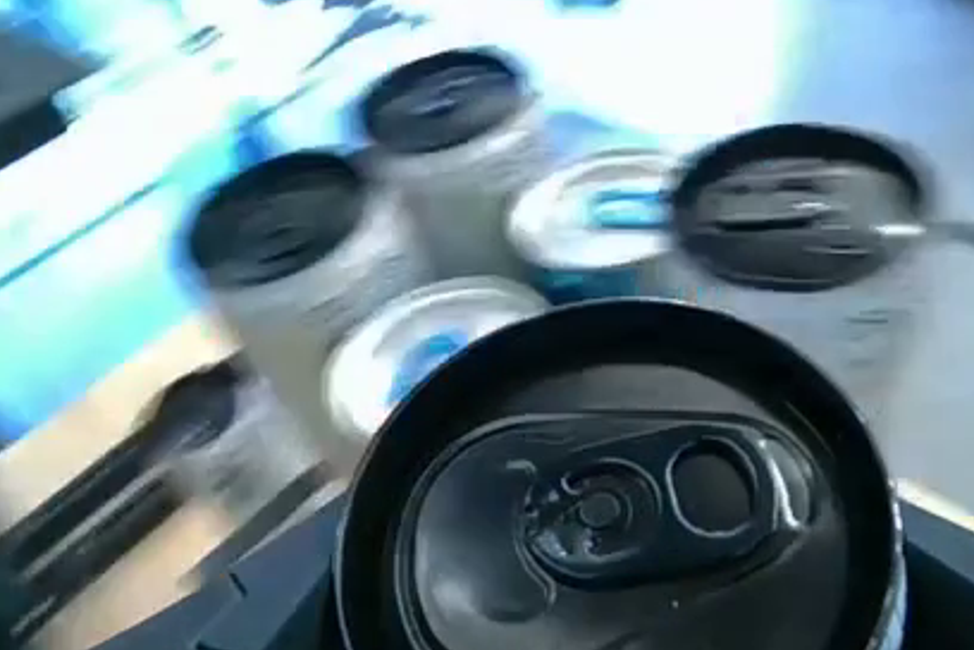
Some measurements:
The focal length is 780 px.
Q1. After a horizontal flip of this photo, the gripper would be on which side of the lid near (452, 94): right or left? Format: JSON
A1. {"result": "left"}

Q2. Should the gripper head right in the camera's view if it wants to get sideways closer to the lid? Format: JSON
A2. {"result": "no"}

